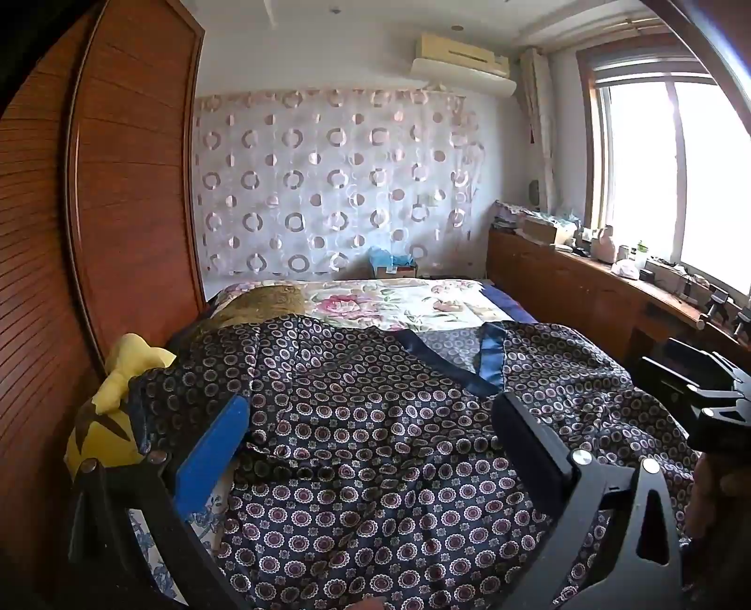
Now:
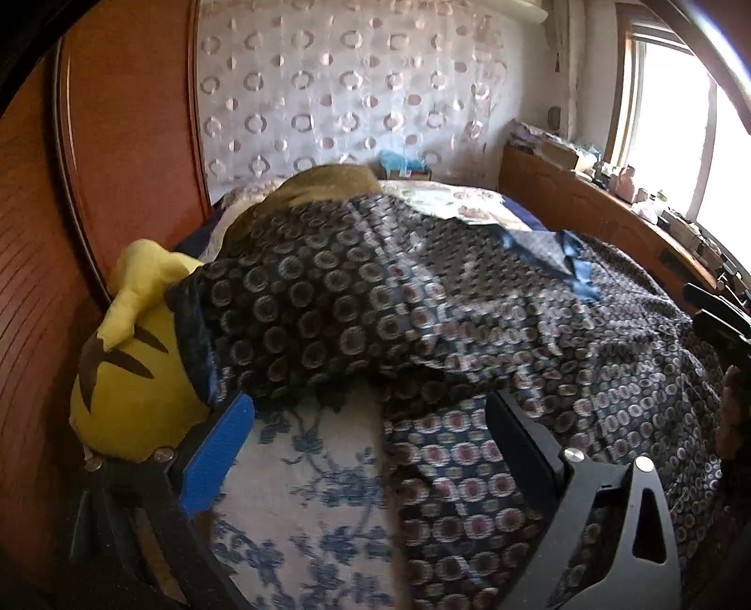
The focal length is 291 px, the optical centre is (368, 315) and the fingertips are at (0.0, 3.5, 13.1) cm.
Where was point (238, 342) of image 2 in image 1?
[159, 420]
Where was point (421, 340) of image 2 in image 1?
[254, 433]
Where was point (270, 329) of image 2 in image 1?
[175, 415]
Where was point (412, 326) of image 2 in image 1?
[251, 423]
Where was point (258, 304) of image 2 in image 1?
[169, 399]
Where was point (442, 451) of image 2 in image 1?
[262, 509]
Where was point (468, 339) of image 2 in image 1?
[303, 436]
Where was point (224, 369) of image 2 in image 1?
[151, 435]
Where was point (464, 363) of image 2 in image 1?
[292, 453]
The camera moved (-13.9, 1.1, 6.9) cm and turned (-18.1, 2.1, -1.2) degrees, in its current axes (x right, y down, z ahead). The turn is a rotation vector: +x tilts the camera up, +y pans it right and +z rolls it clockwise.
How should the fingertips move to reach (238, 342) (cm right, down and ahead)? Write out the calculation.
In image 1: (159, 420)
Lens distortion: too large to triangulate
Depth ≈ 16.3 cm
Right of the camera ≈ -7.8 cm
Down from the camera ≈ 1.6 cm
Offset = (right, down, depth) − fingertips = (-7.8, 1.6, 16.3) − (0.0, 3.5, 13.1) = (-7.8, -1.9, 3.2) cm
Would the fingertips close on that exact spot? no
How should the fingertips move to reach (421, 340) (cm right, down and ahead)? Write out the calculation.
In image 1: (254, 433)
Lens distortion: too large to triangulate
Depth ≈ 17.5 cm
Right of the camera = (x − centre x) × depth / focal length = (421 − 368) × 17.5 / 291 = 3.2 cm
Down from the camera = (y − centre y) × depth / focal length = (340 − 315) × 17.5 / 291 = 1.5 cm
Offset = (right, down, depth) − fingertips = (3.2, 1.5, 17.5) − (0.0, 3.5, 13.1) = (3.2, -2.0, 4.4) cm
Would the fingertips close on that exact spot? no
